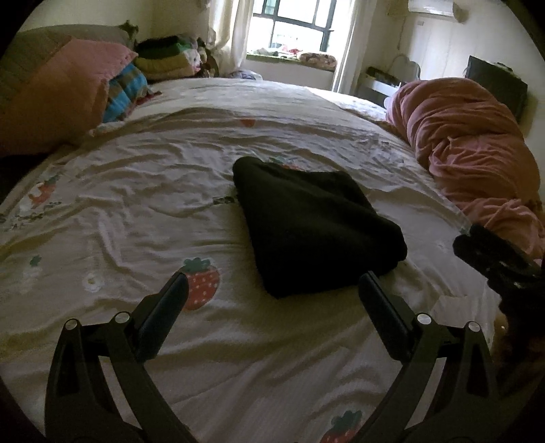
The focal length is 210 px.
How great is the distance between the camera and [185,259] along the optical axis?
0.245 metres

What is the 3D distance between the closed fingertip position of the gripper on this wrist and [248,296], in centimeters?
10.4

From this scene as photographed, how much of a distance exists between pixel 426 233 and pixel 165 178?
0.522m

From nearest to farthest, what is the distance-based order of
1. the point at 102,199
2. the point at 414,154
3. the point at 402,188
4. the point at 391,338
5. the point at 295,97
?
the point at 391,338 → the point at 102,199 → the point at 402,188 → the point at 414,154 → the point at 295,97

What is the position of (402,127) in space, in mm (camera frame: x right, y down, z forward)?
(615, -422, 786)

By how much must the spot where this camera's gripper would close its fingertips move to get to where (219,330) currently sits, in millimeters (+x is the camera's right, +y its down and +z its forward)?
(-52, 76, 50)

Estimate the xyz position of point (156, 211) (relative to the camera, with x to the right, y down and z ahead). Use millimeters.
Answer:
(-182, -9, 295)

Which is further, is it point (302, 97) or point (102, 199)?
point (302, 97)

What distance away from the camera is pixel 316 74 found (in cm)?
238.0

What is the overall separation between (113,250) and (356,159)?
1.879 feet

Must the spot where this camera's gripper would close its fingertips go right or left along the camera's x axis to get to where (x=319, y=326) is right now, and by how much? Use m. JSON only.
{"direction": "right", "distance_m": 0.050}

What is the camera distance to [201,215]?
0.303 m

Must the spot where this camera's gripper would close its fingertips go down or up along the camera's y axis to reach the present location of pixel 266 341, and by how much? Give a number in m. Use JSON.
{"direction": "down", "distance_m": 0.085}

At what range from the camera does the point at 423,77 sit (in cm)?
181.0

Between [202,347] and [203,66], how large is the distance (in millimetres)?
2064

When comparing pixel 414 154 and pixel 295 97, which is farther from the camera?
pixel 295 97

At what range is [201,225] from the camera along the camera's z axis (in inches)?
11.43

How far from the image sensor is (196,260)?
246 millimetres

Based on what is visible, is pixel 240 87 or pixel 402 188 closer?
pixel 402 188

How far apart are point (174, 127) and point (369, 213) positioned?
52.8cm

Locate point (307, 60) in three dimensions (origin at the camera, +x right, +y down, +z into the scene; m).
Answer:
(0.472, -2.106, 2.231)

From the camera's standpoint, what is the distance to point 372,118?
951mm

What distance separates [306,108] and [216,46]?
74.75 inches

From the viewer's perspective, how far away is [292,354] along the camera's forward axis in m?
0.169

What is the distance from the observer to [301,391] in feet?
0.467

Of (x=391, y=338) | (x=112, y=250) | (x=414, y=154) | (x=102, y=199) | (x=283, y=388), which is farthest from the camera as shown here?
(x=414, y=154)

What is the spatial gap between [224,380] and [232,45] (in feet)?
8.787
